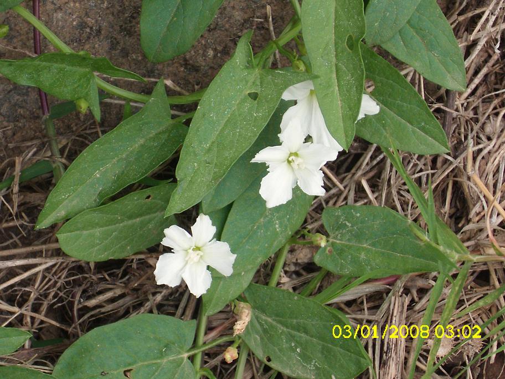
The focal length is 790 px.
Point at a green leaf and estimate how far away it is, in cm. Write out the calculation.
Pixel: (227, 123)
Edge pixels: (170, 213), (260, 68)
Apparent size = sqrt((260 - 170)**2 + (213 - 68)**2) = 171 px
Real size ~ 5.0 cm
Distance from the camera = focal length * real size / apparent size = 790 * 5.0 / 171 = 23.1 cm
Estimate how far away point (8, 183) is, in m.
0.284
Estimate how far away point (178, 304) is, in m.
0.287
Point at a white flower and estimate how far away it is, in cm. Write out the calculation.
Pixel: (315, 113)
Edge pixels: (288, 109), (377, 112)
Apparent size = sqrt((377 - 288)**2 + (112 - 109)**2) = 89 px
Real size ~ 2.8 cm
Distance from the camera = focal length * real size / apparent size = 790 * 2.8 / 89 = 24.9 cm
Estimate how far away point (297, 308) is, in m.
0.269
